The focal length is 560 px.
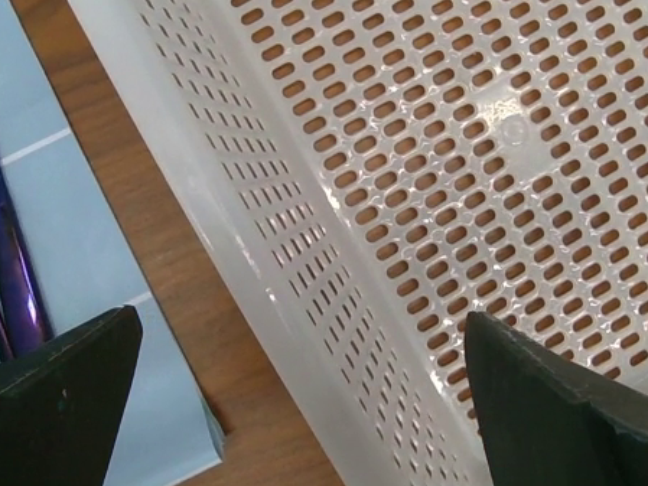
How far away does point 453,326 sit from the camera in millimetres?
265

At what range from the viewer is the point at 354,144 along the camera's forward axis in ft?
0.857

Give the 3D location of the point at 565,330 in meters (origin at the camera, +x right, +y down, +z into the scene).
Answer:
(0.115, 0.042, 0.267)

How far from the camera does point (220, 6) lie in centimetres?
25.6

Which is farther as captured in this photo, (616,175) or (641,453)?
(616,175)

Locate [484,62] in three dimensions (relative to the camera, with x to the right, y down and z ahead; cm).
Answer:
(7.6, -8.5, 26.2)

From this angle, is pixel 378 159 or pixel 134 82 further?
pixel 378 159

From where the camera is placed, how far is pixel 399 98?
26.1 centimetres

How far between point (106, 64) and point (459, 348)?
194 millimetres

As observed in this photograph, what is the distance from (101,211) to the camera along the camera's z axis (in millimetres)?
256

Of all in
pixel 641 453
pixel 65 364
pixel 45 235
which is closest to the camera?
pixel 641 453

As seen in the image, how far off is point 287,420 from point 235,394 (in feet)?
0.089

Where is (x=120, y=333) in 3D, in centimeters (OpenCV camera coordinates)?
(-4.8, 2.1, 13.3)

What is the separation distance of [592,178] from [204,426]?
0.214 m

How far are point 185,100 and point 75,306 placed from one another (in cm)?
13.5

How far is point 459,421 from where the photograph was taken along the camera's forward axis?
265 millimetres

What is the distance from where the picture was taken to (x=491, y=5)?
262mm

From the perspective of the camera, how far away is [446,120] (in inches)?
10.35

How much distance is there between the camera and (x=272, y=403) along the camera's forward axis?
26.3 centimetres

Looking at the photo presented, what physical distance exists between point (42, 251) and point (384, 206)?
0.515 ft

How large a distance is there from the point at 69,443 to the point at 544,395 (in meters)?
0.089

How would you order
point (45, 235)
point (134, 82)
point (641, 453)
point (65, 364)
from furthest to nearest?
point (45, 235) > point (134, 82) > point (65, 364) > point (641, 453)

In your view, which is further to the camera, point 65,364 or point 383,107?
point 383,107
